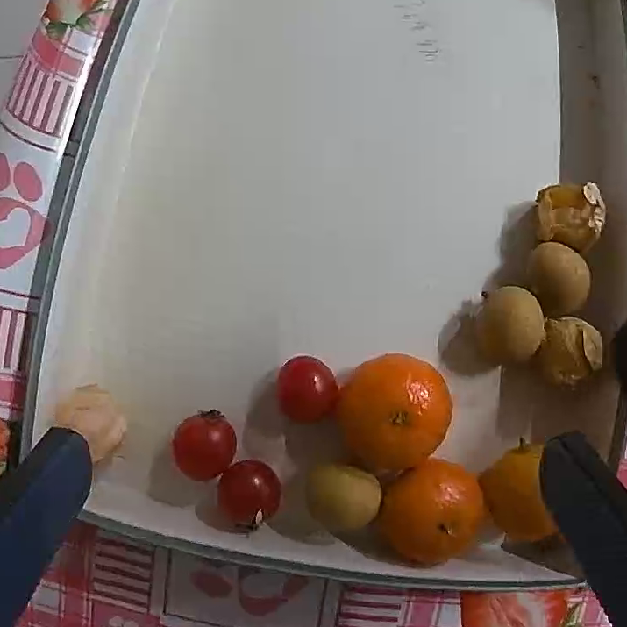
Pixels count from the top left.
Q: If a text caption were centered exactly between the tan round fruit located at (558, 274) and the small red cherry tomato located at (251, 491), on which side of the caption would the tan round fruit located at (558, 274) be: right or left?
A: right
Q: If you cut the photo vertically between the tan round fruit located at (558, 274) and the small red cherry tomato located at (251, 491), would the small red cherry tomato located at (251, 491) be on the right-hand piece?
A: no
